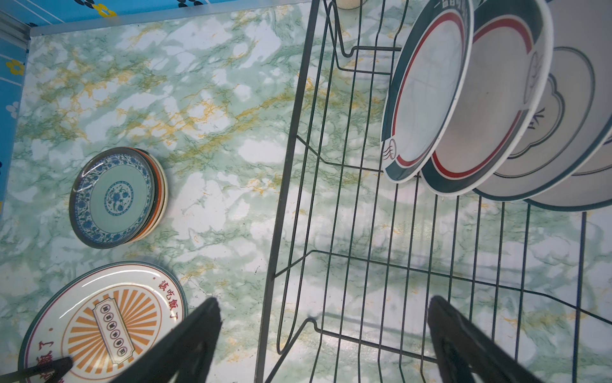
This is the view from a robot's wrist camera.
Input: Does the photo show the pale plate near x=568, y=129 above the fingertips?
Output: Yes
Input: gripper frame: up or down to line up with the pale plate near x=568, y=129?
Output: Up
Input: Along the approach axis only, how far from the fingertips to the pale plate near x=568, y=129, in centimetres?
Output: 11.1 centimetres
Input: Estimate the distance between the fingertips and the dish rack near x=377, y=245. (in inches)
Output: 9.1 inches
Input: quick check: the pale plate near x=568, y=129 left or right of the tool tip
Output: Right
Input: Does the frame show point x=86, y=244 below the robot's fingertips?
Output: No
